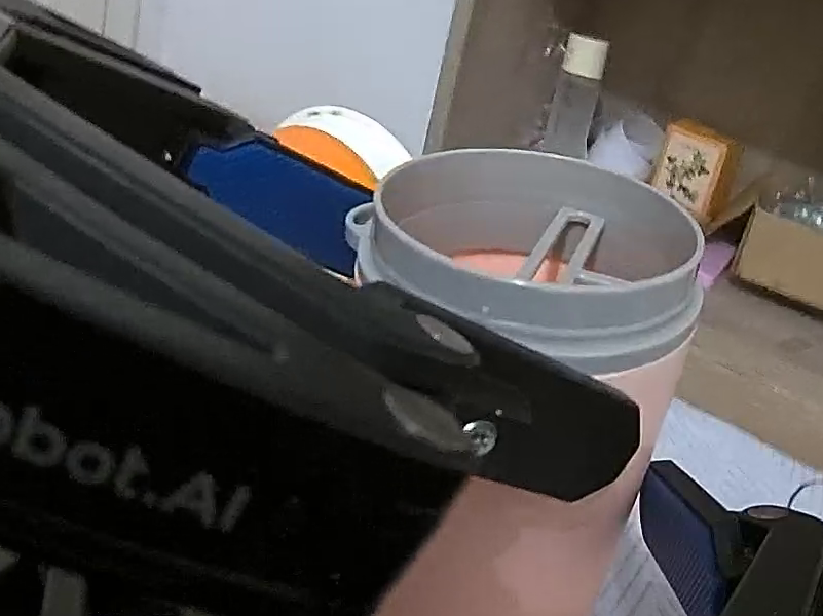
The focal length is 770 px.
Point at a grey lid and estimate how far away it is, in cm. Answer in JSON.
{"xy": [625, 302], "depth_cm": 10.7}
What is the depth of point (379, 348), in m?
0.066
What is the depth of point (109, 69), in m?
0.115
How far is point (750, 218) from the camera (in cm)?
64.0
